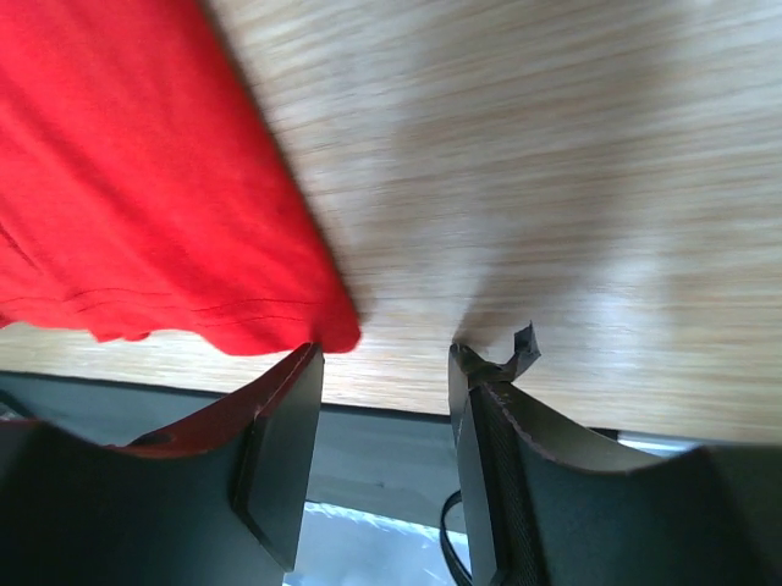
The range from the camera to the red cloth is 0.13 metres.
